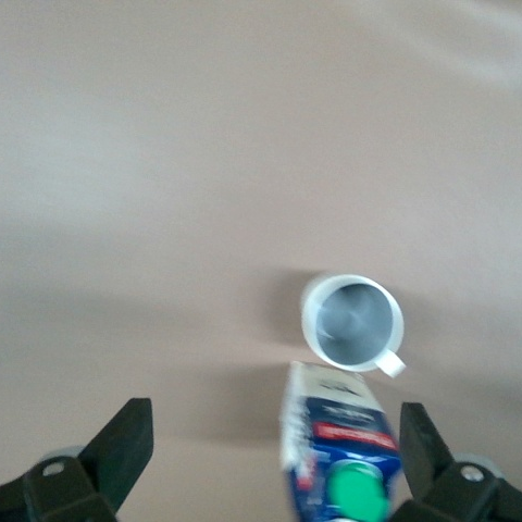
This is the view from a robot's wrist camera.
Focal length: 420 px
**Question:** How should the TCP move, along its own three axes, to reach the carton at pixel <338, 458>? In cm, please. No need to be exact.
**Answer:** You'd move 3cm to the right, 8cm down and 11cm forward.

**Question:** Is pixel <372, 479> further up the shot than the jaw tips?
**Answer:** No.

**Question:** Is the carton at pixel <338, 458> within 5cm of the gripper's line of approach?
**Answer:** No.

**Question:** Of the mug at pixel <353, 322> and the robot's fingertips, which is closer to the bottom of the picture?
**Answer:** The robot's fingertips are closer to the bottom edge than the mug at pixel <353, 322>.

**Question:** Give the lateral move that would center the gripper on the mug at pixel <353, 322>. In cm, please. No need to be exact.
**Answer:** Just about 6cm to the right.

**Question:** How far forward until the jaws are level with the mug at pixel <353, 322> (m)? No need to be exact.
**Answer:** Still 0.29m.

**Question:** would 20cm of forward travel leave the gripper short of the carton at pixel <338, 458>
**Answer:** No.

